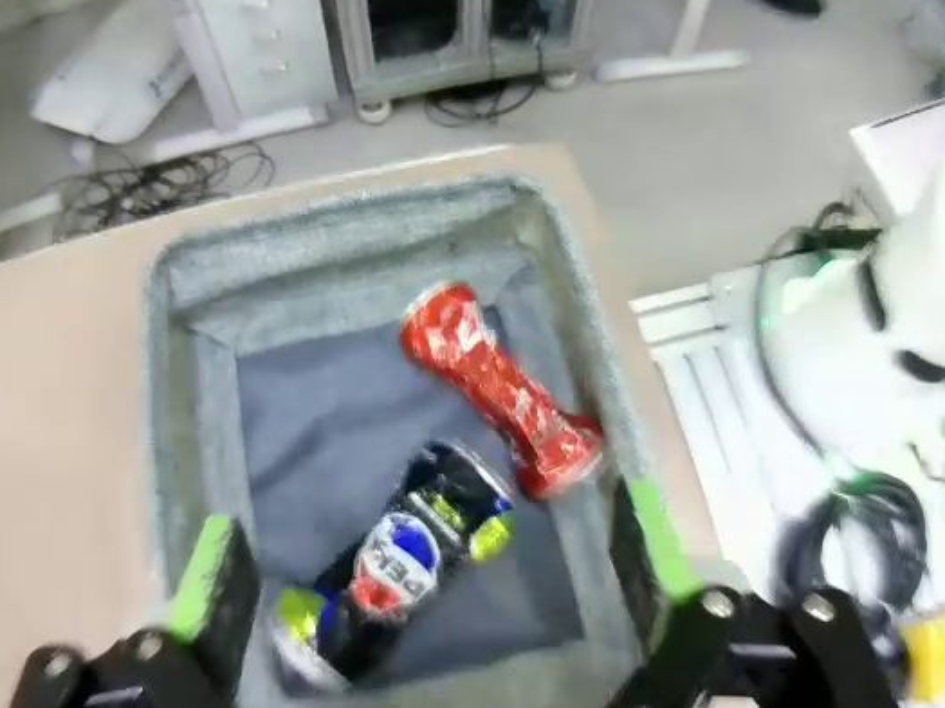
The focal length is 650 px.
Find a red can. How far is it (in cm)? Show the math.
Position in the image: (500, 388)
Opposite edges: (420, 296), (578, 479)
Span in the image = √((578 − 420)² + (479 − 296)²) = 242 px
Real span ≈ 12.6 cm
Depth = focal length × real span / span in the image = 650 × 12.6 / 242 = 33.8 cm
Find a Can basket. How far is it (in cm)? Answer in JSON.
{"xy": [184, 305], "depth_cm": 35.0}
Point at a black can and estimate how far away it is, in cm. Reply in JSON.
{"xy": [397, 561], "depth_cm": 28.9}
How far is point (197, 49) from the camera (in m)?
1.240
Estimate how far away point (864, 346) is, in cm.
37.8
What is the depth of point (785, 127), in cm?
146.6
